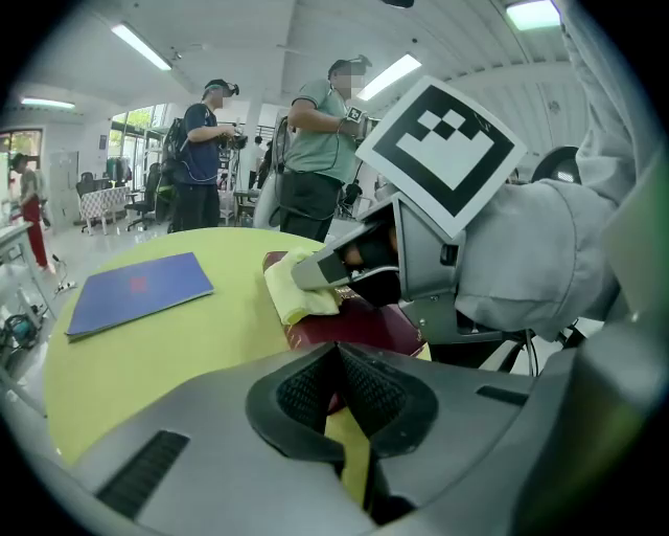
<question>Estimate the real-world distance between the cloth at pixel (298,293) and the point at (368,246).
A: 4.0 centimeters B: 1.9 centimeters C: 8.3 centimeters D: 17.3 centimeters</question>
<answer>C</answer>
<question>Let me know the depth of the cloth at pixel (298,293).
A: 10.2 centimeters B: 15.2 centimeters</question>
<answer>B</answer>
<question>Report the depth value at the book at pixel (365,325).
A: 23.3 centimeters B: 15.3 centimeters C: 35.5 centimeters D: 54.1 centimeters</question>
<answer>B</answer>
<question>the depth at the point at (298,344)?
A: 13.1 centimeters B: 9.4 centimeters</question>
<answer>A</answer>
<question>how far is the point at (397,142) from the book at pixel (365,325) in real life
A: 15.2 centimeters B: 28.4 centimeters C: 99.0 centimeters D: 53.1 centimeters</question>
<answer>A</answer>
